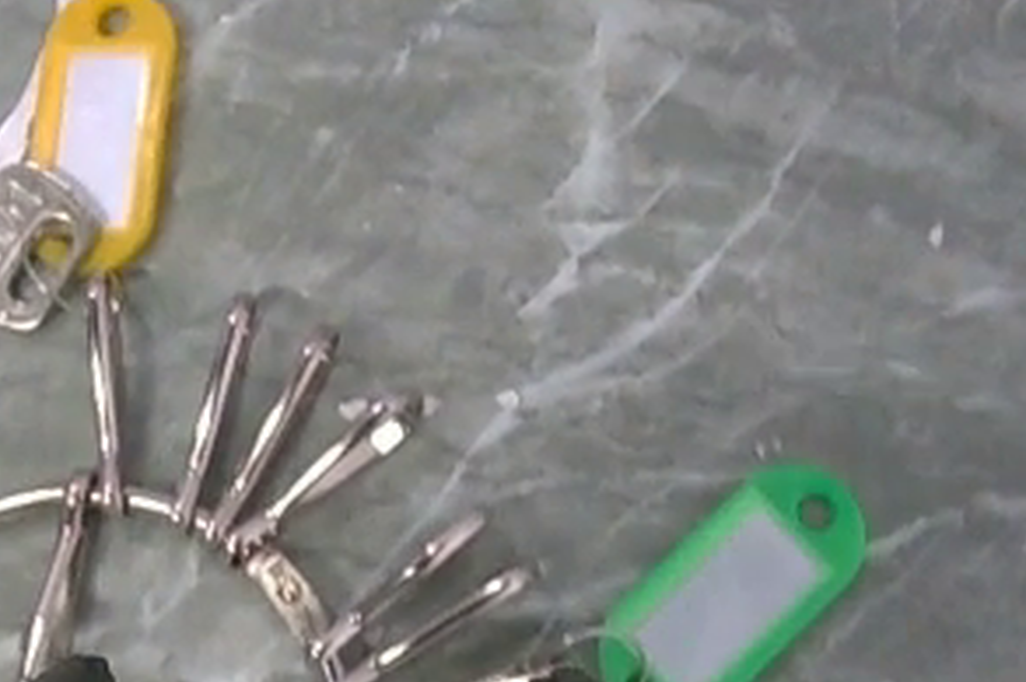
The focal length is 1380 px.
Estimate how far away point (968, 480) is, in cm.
21.4
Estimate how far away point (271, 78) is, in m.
0.227
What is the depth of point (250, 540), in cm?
21.4
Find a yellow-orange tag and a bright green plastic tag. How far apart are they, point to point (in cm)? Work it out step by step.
Yellow-orange tag: at (110, 47), depth ≈ 22.4 cm
Bright green plastic tag: at (772, 561), depth ≈ 21.1 cm
Offset across the image ≈ 13.4 cm
Depth offset = 22.4 − 21.1 = 1.3 cm
Distance = √(offset across the image² + depth offset²) = √(13.4² + 1.3²) = 13.5 cm
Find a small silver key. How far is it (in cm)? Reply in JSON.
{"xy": [1, 218], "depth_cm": 22.1}
